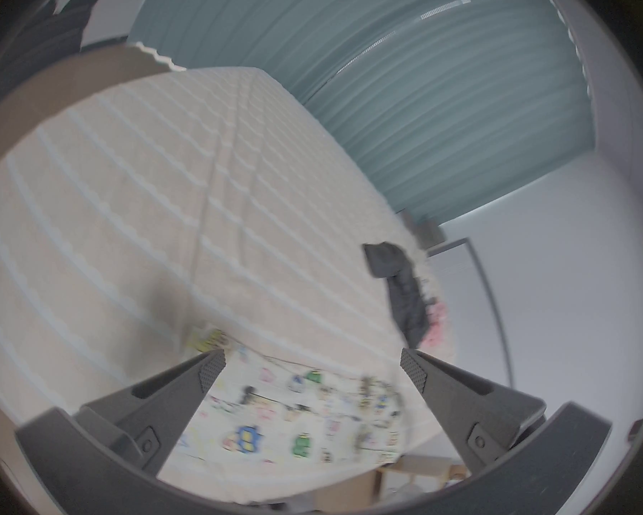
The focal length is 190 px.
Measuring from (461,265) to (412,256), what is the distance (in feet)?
2.116

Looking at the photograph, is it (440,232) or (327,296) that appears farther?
(440,232)

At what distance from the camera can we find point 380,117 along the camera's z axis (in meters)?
1.093

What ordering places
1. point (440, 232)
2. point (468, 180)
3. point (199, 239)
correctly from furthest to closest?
point (440, 232) → point (468, 180) → point (199, 239)

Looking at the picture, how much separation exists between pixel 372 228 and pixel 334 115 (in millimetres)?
918

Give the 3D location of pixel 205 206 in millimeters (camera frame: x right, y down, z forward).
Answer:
(-201, -90, 283)

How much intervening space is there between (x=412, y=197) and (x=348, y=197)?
3.750 ft

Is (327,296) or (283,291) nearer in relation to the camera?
(283,291)

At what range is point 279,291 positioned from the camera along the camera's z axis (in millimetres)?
339

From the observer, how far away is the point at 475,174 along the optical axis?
1289 mm

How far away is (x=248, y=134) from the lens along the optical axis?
0.445 m

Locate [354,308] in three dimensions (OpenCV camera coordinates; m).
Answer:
(0.091, 0.140, 0.499)

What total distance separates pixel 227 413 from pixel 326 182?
71.4cm

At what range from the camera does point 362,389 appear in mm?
380

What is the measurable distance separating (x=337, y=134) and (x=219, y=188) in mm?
1241

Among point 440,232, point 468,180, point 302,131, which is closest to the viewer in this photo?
point 302,131

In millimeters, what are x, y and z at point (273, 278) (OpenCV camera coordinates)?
(-90, 39, 340)

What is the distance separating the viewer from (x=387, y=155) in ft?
4.316

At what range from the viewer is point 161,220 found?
218 mm

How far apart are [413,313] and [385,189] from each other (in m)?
1.256

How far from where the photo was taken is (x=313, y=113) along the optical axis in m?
1.117

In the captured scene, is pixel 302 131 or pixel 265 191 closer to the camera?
pixel 265 191

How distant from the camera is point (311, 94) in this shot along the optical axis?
3.288 feet
